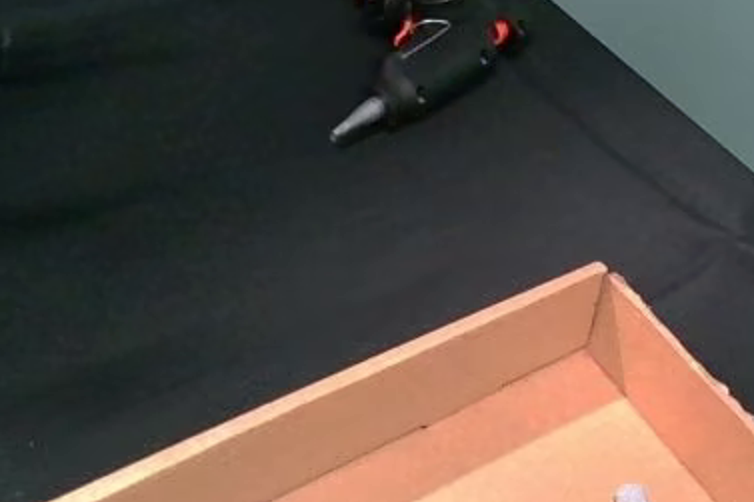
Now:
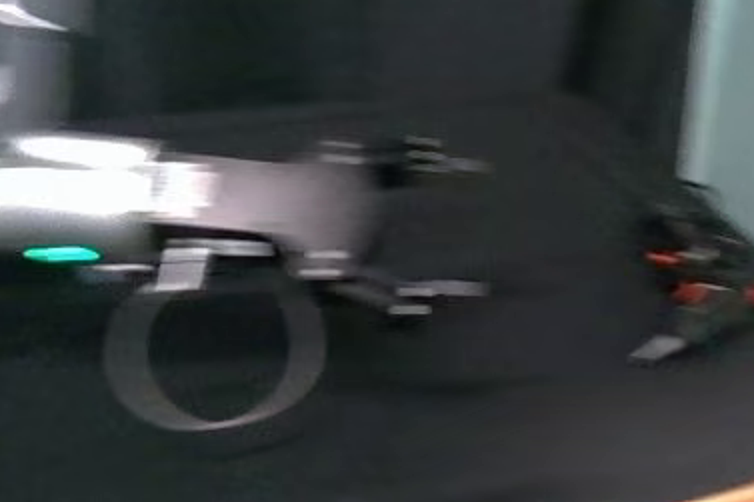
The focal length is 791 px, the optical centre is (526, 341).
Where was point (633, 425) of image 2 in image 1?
[323, 233]
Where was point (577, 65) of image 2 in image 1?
out of view
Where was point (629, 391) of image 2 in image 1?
[318, 183]
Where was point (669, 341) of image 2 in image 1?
[372, 104]
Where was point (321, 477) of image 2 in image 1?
out of view
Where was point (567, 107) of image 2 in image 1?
out of view
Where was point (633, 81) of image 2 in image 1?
out of view
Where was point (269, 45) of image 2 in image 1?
out of view
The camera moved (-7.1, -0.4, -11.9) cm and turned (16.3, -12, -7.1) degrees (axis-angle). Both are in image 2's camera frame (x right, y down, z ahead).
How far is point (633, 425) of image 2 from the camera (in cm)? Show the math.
In image 1: (323, 233)
Lens distortion: small
With the camera's turn undone = (323, 233) rotated by (-16.3, 12, 7.1) degrees = (494, 446)
Parallax in x = 494 − 633 = -139 px
Pixels from centre = 494 − 526 = -32 px
Depth = (focal length × move right − pixels from centre × move ahead) / parallax = (791 × (-7.1) − (-32) × (-11.9)) / (-139) = (-5616.1 − 380.8) / (-139) = -5996.9 / (-139) = 43.1 cm
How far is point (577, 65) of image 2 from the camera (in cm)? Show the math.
In image 1: out of view, so can't triangulate
Depth by eye ≈ 95.4 cm
